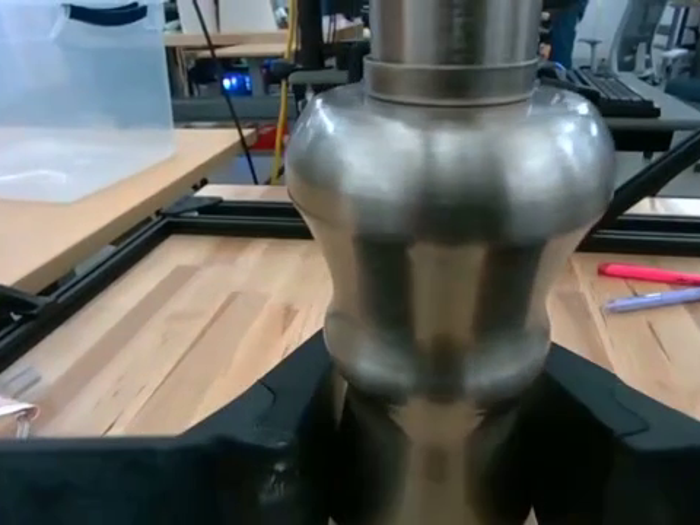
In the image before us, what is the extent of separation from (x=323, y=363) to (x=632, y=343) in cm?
39.1

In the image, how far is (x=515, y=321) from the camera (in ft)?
0.214

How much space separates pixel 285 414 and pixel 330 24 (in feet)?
3.337

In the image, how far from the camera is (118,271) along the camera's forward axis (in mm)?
538

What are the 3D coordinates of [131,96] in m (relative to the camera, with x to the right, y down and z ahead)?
(-0.337, -0.257, 0.759)

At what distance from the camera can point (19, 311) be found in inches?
17.37

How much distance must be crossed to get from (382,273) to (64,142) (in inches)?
29.71

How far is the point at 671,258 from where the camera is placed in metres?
0.498

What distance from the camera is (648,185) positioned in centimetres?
47.7

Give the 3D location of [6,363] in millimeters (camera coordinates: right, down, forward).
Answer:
(-282, 84, 407)

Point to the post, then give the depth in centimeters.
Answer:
(441, 279), 5.9 centimeters

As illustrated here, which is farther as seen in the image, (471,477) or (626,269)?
(626,269)

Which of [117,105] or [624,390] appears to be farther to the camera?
[117,105]

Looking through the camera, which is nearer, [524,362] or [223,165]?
[524,362]

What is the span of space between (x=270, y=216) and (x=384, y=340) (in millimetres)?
585

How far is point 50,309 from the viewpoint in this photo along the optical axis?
0.447 m

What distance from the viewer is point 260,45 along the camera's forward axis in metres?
2.161

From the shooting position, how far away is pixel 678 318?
0.405 m
